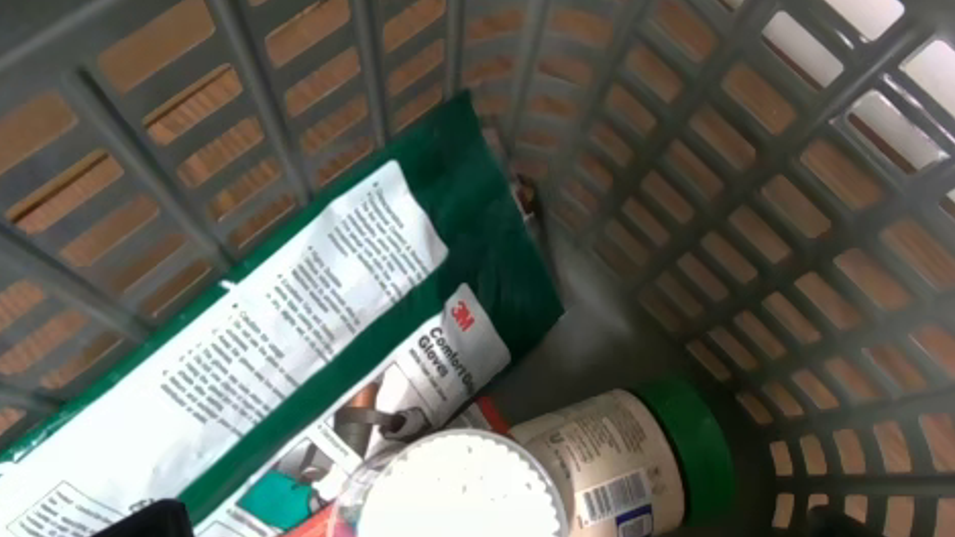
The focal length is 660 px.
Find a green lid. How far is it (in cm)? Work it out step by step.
Position in the image: (683, 415)
Endpoints: (664, 380), (719, 516)
Size in the image = sqrt((719 - 664)**2 + (516 - 380)**2) = 147 px
True size ~ 6.3 cm
Distance = focal length * true size / size in the image = 660 * 6.3 / 147 = 28.3 cm
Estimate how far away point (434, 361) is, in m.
0.30
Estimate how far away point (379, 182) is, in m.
0.26
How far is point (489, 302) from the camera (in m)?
0.32
